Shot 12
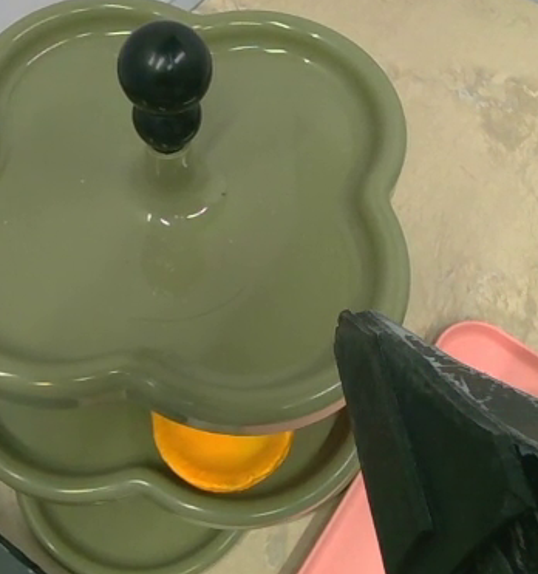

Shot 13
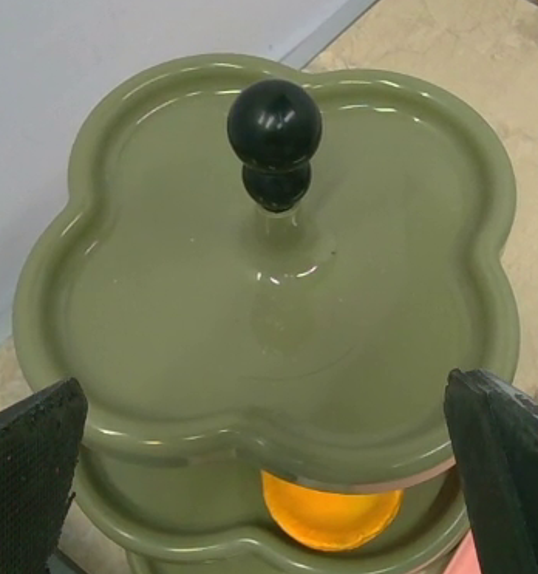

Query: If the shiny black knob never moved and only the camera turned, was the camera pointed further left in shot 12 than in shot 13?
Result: No.
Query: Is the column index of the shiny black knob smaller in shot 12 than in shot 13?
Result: Yes.
